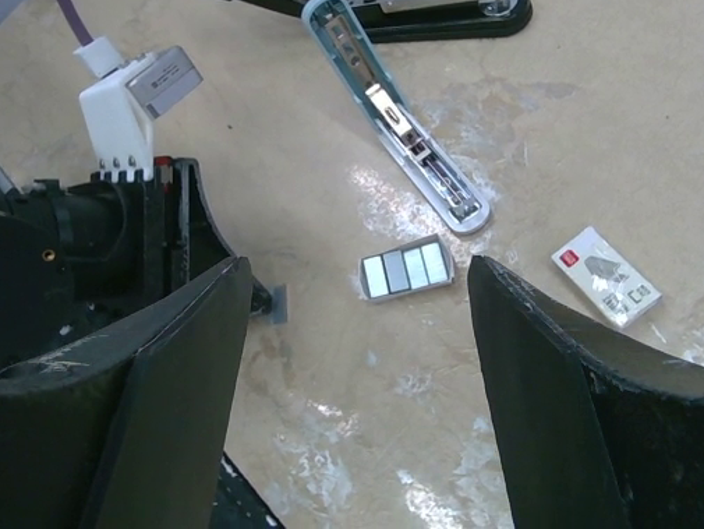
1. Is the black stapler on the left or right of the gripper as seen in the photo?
right
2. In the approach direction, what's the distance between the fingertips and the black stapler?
293 millimetres
